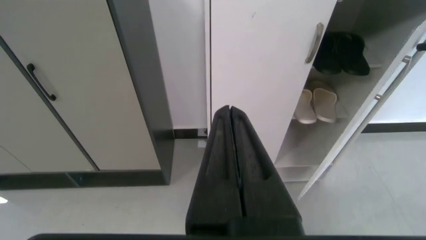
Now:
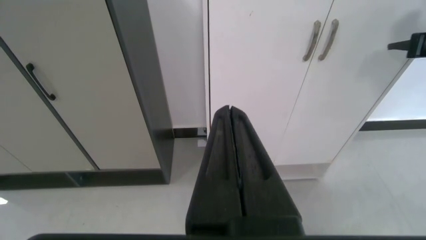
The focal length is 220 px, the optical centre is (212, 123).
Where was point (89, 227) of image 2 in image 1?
[89, 227]
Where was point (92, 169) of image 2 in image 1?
[93, 169]
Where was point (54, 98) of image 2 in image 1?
[54, 98]
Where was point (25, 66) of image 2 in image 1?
[26, 66]
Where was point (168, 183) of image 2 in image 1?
[168, 183]
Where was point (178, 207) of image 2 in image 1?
[178, 208]
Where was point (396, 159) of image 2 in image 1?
[397, 161]
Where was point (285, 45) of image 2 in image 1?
[288, 47]
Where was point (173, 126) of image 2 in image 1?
[173, 127]
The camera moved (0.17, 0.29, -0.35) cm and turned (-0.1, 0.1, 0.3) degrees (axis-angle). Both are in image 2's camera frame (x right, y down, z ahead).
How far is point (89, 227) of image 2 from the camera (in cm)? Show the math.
Same point in image 1: (89, 227)
Lens distortion: small
With the camera's turn undone = (89, 227) rotated by (0.1, -0.1, -0.3) degrees = (89, 227)
Parallax in x = 89 - 89 = 0 px, too small to triangulate
Depth by eye ≈ 86.3 cm
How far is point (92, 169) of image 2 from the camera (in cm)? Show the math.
Same point in image 1: (93, 169)
Lens distortion: small
With the camera's turn undone = (93, 169) rotated by (0.1, -0.1, -0.3) degrees = (93, 169)
Parallax in x = 93 - 92 = 1 px, too small to triangulate
Depth by eye ≈ 83.9 cm
